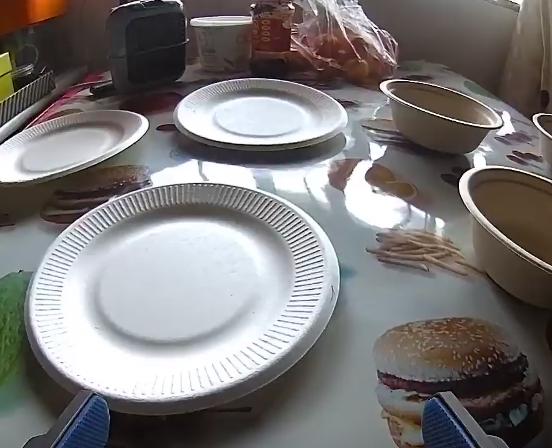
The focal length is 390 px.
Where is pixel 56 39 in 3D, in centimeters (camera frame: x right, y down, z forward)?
(-46.2, -42.5, 67.1)

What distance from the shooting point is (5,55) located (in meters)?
0.486

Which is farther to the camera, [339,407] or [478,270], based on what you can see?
[478,270]

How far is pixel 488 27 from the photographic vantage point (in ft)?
2.436

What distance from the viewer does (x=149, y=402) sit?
0.445 ft

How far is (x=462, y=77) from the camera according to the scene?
0.657 m

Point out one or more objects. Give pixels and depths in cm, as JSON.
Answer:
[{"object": "jar", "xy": [272, 30], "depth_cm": 51.7}, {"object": "small dark heater", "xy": [146, 45], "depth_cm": 46.1}, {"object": "tub", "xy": [219, 42], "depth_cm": 55.4}]

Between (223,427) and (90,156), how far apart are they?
0.286 m

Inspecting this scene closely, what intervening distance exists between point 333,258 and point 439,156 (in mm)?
217

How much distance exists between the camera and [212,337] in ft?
0.582

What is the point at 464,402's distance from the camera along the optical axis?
5.87 inches

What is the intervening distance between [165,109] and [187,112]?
0.243 ft

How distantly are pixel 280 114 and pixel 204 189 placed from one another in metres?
0.174

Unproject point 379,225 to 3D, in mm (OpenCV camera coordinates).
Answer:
(70, 0, 256)

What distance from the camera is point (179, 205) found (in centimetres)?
26.1

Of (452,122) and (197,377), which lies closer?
(197,377)

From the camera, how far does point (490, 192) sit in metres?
0.247

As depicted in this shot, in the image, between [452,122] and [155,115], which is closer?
[452,122]
